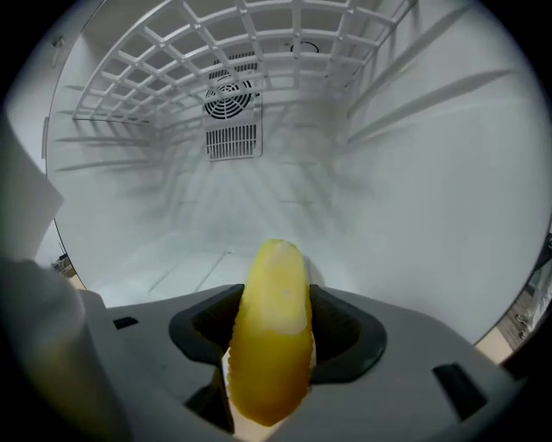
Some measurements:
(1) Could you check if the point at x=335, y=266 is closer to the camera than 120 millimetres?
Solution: no
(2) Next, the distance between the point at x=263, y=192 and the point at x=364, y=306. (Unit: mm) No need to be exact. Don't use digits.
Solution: one hundred eighty-one millimetres
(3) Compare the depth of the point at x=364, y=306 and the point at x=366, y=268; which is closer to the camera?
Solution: the point at x=364, y=306
